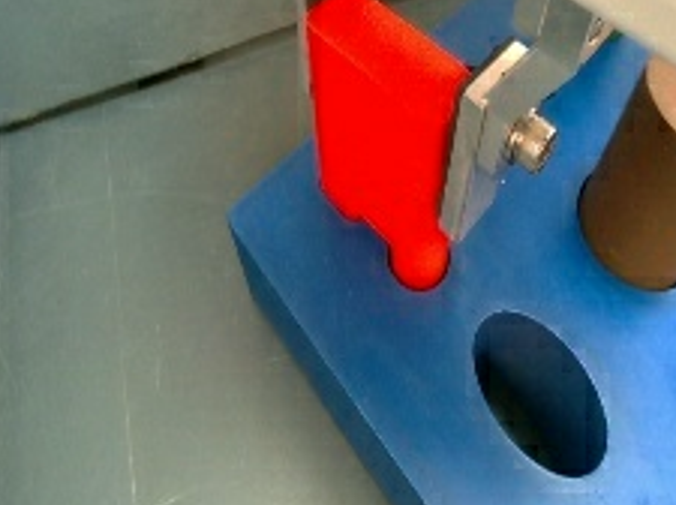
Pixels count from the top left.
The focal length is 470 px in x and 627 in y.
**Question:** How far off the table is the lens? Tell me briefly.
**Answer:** It's 7.4 inches up.

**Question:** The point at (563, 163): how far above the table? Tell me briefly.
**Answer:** Its height is 1.9 inches.

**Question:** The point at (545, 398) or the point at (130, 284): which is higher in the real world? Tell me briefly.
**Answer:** It's the point at (545, 398).

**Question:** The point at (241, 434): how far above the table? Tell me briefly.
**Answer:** It's 0.0 inches up.

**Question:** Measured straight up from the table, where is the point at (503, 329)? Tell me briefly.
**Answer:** Its height is 1.6 inches.

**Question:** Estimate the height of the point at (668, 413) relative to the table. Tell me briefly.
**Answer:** It's 2.0 inches up.

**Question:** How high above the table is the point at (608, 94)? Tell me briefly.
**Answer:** Its height is 1.8 inches.

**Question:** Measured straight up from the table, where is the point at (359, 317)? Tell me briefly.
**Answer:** Its height is 1.9 inches.

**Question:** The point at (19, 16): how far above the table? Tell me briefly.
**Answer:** It's 1.3 inches up.

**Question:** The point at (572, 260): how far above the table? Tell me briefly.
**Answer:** Its height is 1.9 inches.

